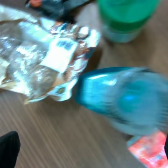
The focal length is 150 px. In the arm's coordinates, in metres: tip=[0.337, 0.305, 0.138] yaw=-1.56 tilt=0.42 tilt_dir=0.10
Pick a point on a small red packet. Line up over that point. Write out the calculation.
Small red packet: pixel (149, 149)
Where the gripper would land: (96, 104)
Offset right in the picture ~ 0.073 m
Offset up in the picture ~ -0.056 m
Picture right, in the arm's axes = (cos(yaw), sin(yaw)) = (cos(-1.56), sin(-1.56)) = (0.011, -1.000)
Picture up, in the arm's axes = (-sin(yaw), cos(yaw)) = (1.000, 0.011)
Move = offset right * picture right + offset up * picture up = 0.073 * (0.011, -1.000) + (-0.056) * (1.000, 0.011) = (-0.055, -0.074) m
New position = tip + move = (0.337, 0.305) + (-0.055, -0.074) = (0.282, 0.231) m
Distance to move = sqrt((-0.055)**2 + (-0.074)**2) = 0.092 m
Lined up before moving (within 0.02 m)? 0.092 >= 0.02, so no
